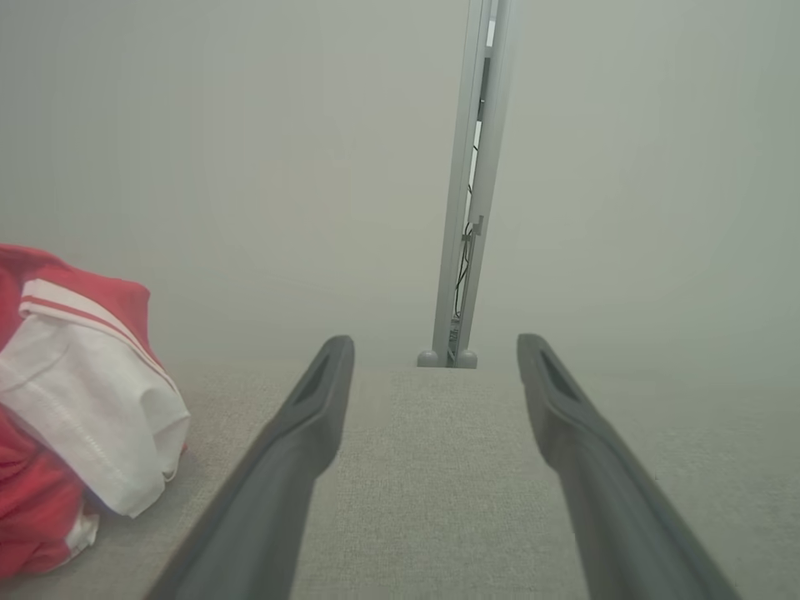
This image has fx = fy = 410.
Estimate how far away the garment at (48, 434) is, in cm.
21.6
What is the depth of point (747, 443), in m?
0.382
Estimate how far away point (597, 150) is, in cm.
67.1
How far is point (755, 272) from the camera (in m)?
0.763
